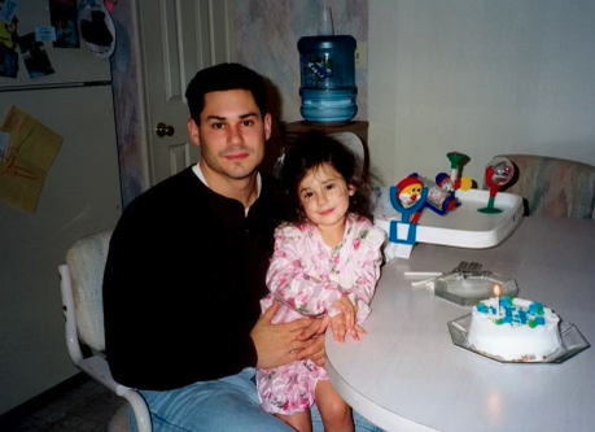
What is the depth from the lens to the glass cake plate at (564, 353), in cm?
107.6
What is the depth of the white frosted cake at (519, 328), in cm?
103.0
